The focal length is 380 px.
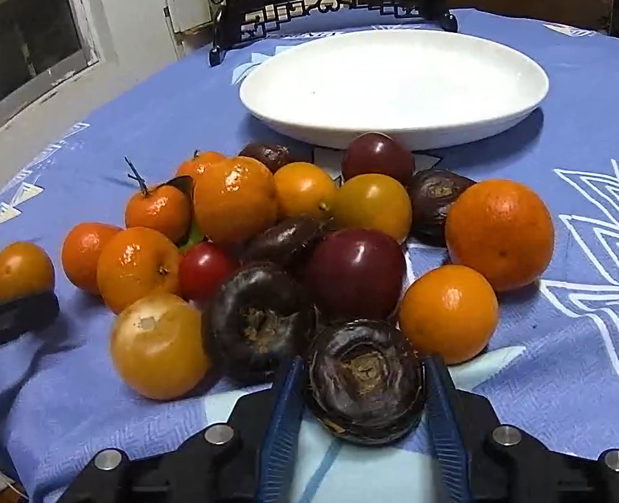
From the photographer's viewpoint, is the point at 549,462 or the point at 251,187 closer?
the point at 549,462

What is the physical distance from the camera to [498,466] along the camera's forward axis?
0.063 meters

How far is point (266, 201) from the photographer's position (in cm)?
15.9

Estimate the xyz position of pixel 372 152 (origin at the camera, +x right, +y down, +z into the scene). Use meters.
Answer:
(0.032, -0.051, 0.191)

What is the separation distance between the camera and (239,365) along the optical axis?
0.418 ft

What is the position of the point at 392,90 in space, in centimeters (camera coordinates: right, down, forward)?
(7.0, -14.5, 31.5)

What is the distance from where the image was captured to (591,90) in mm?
290

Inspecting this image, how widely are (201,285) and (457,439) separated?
0.393 ft

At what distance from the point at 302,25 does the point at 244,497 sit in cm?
67.0

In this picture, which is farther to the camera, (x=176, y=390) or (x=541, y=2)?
(x=541, y=2)

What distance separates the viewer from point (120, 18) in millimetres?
1143

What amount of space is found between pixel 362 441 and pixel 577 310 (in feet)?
0.346

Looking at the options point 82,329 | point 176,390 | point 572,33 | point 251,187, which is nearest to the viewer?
point 176,390

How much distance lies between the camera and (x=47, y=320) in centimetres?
14.8

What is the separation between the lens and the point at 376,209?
16.3 centimetres

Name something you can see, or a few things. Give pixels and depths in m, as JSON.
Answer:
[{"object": "dark brown wrinkled round fruit", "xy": [366, 381], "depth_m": 0.109}]

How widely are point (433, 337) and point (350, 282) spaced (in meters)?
0.035

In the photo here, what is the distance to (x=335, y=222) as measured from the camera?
177 mm
